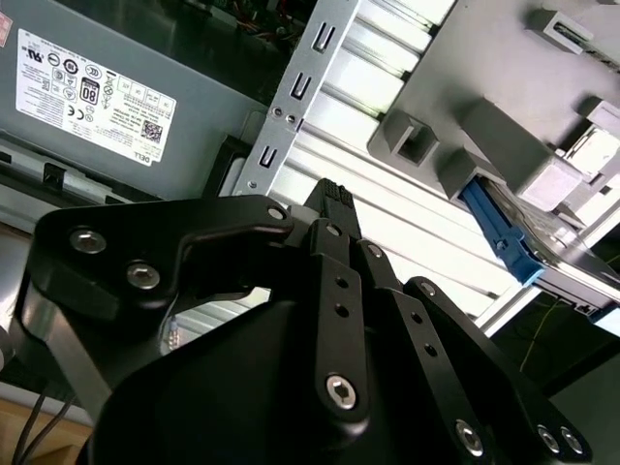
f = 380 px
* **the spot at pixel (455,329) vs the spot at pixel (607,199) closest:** the spot at pixel (455,329)
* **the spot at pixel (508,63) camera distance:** 313 millimeters
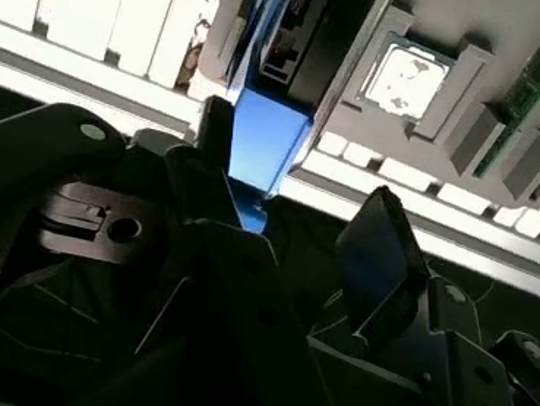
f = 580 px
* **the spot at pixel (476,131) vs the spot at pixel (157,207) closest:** the spot at pixel (157,207)
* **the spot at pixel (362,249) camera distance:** 145 millimeters
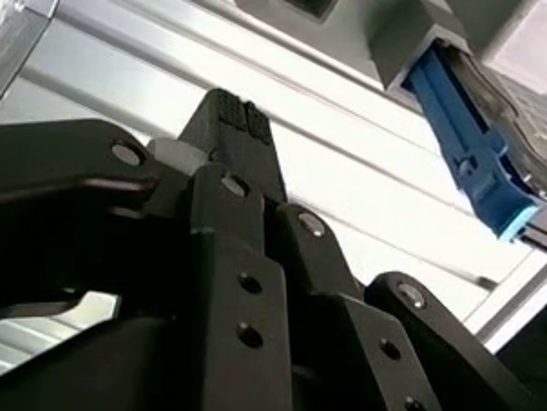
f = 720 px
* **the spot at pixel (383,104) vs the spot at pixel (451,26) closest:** the spot at pixel (451,26)
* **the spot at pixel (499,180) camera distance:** 242 millimeters
